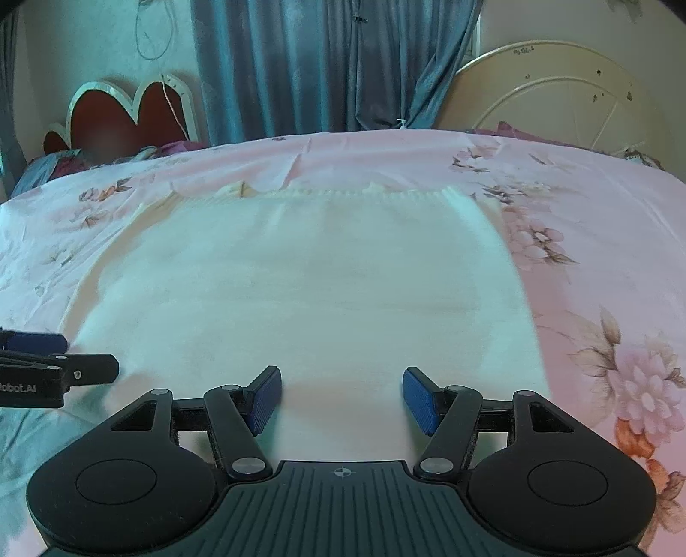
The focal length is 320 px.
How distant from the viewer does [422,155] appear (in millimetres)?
402

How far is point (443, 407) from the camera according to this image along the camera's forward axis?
0.10 metres

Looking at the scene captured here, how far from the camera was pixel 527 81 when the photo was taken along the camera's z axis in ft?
3.65

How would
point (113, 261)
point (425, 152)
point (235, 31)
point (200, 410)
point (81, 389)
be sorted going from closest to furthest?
point (200, 410)
point (81, 389)
point (113, 261)
point (425, 152)
point (235, 31)

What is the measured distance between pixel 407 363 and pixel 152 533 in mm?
153

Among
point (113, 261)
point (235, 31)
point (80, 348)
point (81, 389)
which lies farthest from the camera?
point (235, 31)

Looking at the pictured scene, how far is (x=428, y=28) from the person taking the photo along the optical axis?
102.3cm

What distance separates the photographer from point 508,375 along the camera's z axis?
6.15 inches

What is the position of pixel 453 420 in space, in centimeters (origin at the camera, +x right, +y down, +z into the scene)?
(2.9, 3.3, 7.5)

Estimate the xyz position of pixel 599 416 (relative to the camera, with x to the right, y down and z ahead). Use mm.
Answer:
(150, 71, 132)

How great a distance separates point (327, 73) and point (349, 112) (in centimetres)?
22.1

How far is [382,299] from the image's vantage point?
207 millimetres

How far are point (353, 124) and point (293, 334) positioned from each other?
1.44 m

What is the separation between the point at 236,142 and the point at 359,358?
1.61m

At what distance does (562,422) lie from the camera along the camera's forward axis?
65 millimetres

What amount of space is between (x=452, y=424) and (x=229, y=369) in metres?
0.14

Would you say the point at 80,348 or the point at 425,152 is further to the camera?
the point at 425,152

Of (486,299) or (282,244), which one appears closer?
(486,299)

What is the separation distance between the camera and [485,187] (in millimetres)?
339

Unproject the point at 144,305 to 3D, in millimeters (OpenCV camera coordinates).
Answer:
(-155, 8, 215)

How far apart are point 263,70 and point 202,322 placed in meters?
1.49

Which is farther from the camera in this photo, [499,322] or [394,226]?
[394,226]

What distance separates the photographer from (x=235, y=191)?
1.114 feet
